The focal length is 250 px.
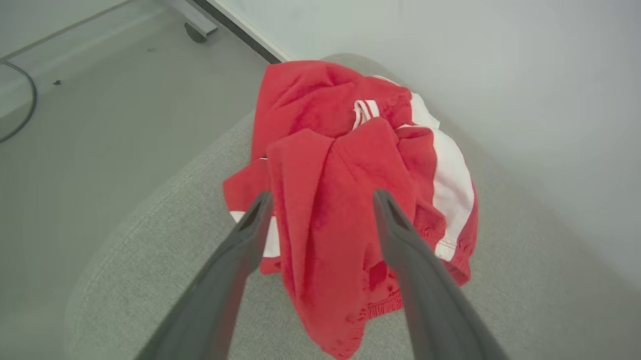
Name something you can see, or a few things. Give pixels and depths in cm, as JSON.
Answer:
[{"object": "red-and-white garment", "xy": [320, 100], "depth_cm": 25.3}]

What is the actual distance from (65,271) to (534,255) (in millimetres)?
808

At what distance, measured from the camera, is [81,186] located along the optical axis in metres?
0.500

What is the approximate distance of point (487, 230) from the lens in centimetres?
32.5

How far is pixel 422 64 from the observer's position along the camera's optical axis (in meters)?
0.462

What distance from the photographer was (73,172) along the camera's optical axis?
0.505 m

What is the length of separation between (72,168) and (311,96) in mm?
598

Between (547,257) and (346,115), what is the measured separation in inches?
14.81

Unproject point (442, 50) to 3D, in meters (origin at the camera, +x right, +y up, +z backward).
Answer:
(0.220, 0.254, -0.427)

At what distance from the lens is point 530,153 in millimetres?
479

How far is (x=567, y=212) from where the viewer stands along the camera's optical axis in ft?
1.729

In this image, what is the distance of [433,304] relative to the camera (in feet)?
0.204

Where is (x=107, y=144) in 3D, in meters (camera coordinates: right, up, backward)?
(-0.504, 0.109, -0.552)

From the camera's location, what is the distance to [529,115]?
0.431 m

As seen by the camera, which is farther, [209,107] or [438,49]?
[209,107]

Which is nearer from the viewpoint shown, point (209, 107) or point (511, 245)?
point (511, 245)

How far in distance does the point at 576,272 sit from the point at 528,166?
231 mm
